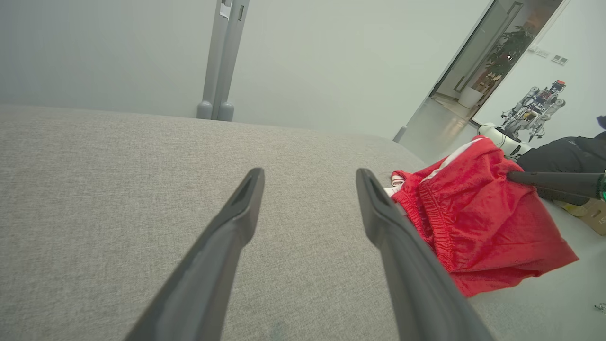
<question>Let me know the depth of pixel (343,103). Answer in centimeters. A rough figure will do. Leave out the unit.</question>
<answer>85</answer>
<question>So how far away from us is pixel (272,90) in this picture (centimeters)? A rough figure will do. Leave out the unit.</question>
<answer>69</answer>
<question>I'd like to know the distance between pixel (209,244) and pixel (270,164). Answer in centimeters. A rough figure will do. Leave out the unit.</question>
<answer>23</answer>
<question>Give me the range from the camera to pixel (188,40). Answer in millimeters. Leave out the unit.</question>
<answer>511</answer>
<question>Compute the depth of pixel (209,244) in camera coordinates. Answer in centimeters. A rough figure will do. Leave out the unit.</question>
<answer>7</answer>
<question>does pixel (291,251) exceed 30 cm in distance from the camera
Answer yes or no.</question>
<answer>No.</answer>
